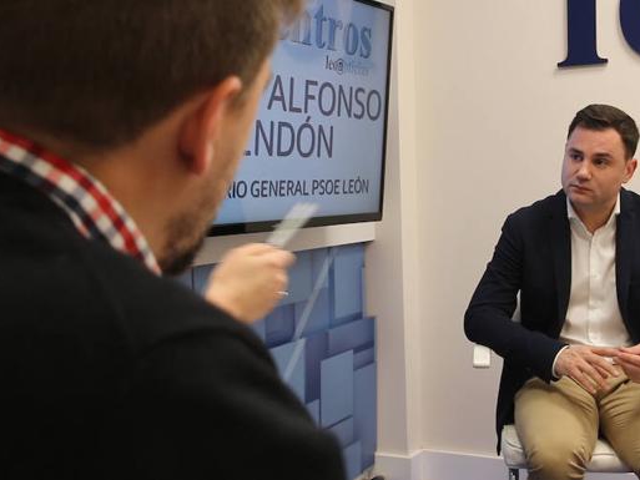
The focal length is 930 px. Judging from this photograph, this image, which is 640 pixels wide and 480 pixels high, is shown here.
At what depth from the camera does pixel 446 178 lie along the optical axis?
12.7ft

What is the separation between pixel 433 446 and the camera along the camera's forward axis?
401 centimetres

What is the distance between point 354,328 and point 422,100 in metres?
1.00

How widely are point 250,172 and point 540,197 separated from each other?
56.8 inches

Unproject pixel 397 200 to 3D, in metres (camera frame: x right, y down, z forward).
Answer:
(0.32, -0.16, 3.81)

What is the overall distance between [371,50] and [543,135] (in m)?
0.80

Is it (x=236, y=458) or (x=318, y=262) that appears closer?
(x=236, y=458)

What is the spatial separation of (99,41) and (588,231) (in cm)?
251

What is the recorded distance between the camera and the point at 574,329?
2884 mm

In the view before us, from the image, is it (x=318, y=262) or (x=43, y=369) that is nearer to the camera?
(x=43, y=369)

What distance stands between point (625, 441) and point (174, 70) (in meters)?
2.38

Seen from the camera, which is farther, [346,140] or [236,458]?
[346,140]

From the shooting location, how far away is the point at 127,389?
0.51 metres

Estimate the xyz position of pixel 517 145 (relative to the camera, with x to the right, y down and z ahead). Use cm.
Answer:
(79, -38, 374)

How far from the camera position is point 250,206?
2.76 metres

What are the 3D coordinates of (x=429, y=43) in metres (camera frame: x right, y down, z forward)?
(0.46, -0.82, 3.89)

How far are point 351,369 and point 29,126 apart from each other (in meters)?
3.15

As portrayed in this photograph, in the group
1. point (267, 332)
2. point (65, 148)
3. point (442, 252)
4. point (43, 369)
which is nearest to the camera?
point (43, 369)

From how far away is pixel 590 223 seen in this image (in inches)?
114

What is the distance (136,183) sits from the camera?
0.64 meters

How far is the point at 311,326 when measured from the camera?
3428 millimetres

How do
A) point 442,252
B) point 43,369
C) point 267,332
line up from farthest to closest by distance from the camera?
point 442,252
point 267,332
point 43,369

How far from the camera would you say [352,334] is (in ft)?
12.1
